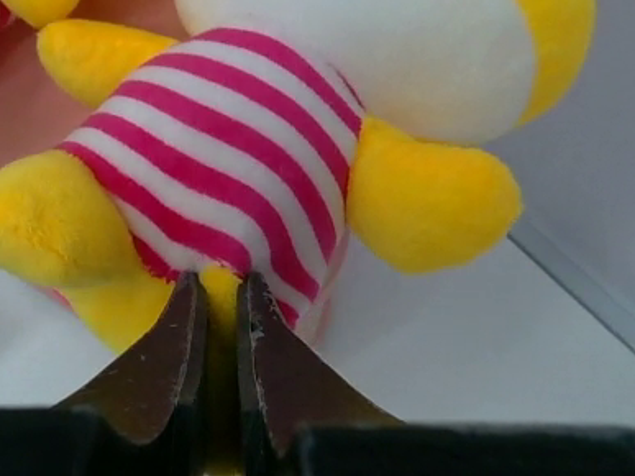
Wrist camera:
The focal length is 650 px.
<question>Tell me the distance between the camera and point (511, 379). Answer in a sentence.</question>
<answer>The depth is 56.0 cm.</answer>
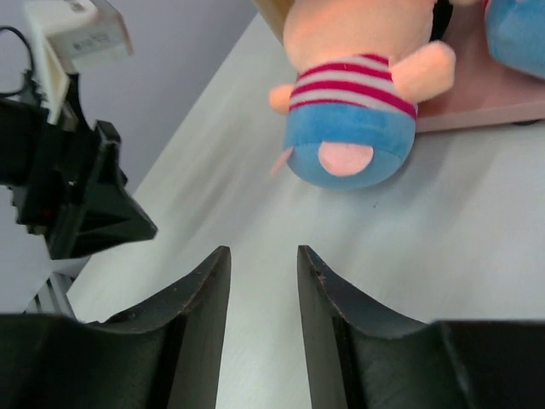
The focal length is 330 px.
<question>Tell me the distance between the camera and point (521, 216). Answer in a sentence.</question>
<answer>The depth is 18.7 cm.</answer>
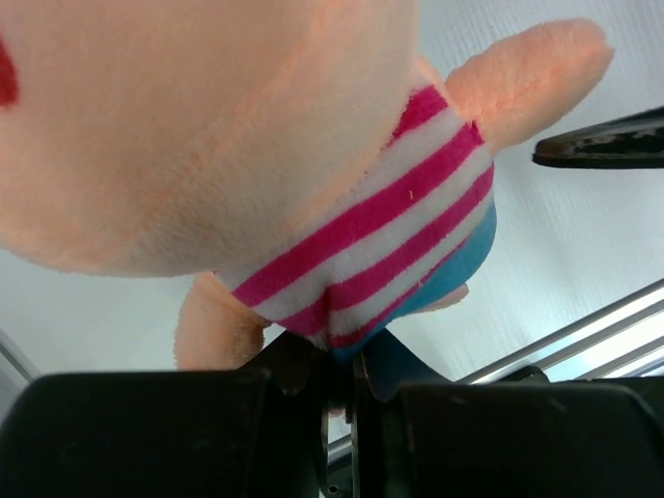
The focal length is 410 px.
<question>Tell me the distance between the camera and point (516, 195). Answer in a sentence.</question>
<answer>The depth is 27.4 cm.</answer>
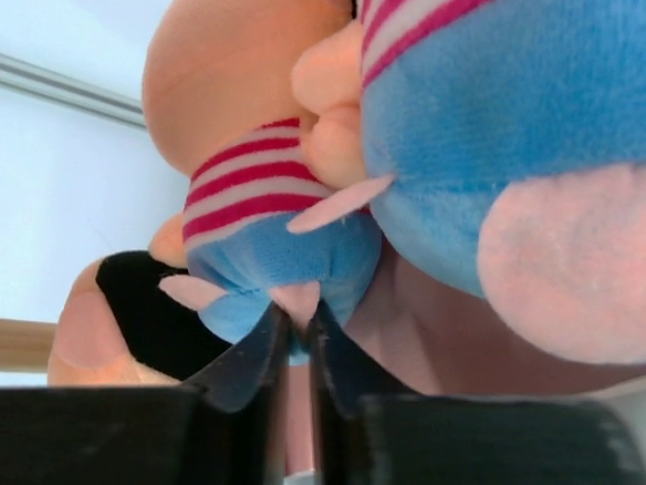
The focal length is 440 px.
<question>Tell me the distance between the camera and point (92, 82). Answer in a sentence.</question>
<answer>The depth is 57.9 cm.</answer>
